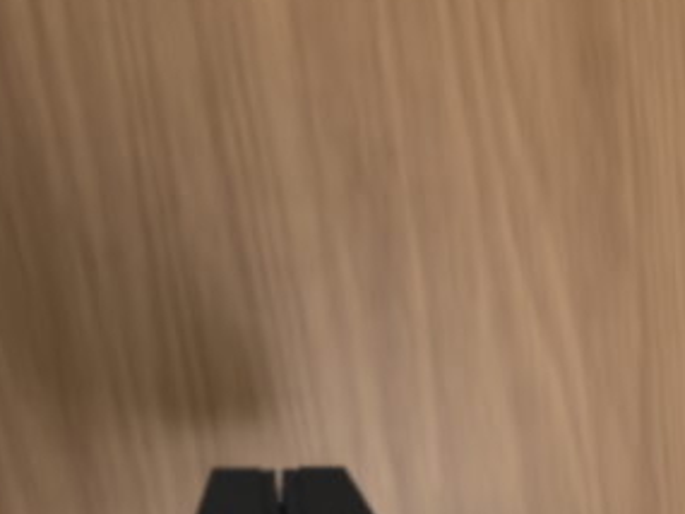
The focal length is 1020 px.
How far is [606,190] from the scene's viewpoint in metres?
0.132

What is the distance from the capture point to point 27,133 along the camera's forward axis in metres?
0.113

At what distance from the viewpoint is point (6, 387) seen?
119 mm

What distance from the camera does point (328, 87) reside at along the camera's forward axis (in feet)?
0.395
